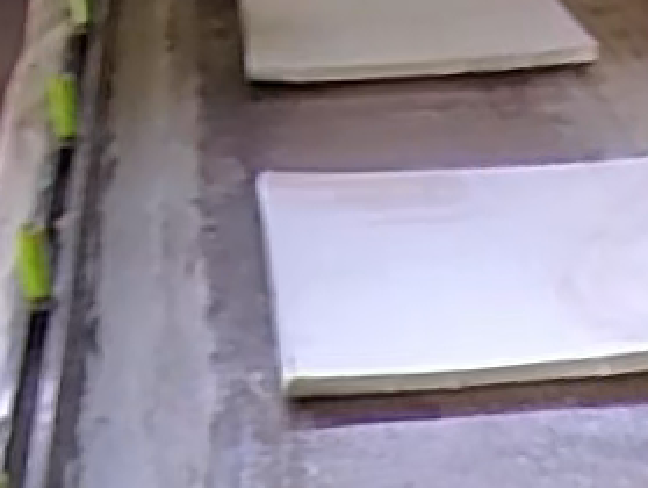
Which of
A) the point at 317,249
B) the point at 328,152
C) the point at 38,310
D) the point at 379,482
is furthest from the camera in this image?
the point at 328,152

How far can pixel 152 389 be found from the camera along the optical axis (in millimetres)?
688

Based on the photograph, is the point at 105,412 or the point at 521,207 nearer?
the point at 105,412

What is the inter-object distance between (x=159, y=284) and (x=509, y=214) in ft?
0.710

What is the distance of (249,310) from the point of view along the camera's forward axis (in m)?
0.755

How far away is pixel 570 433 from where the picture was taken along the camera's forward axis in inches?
26.07

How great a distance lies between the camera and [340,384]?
68.1 centimetres

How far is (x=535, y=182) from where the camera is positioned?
0.857 meters

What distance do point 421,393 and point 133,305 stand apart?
0.198 m

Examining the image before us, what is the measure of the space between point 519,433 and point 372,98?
379 mm

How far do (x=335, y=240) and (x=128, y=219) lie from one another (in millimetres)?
135

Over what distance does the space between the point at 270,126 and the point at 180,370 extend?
0.942 feet

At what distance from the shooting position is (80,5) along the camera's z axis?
3.400 ft

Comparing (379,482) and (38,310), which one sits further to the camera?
(38,310)

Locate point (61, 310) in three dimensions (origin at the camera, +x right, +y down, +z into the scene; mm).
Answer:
(-134, 34, 701)

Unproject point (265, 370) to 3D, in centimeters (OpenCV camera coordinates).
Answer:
(-3.0, 6.7, 71.4)

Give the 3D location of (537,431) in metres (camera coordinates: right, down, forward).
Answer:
(0.107, 0.094, 0.667)

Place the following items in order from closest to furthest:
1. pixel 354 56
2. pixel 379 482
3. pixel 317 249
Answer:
1. pixel 379 482
2. pixel 317 249
3. pixel 354 56

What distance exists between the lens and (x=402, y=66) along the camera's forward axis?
987mm

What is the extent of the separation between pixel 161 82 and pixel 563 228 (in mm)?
383

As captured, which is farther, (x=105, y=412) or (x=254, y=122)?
(x=254, y=122)

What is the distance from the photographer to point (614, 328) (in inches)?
28.46

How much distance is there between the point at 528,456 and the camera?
64.7 cm
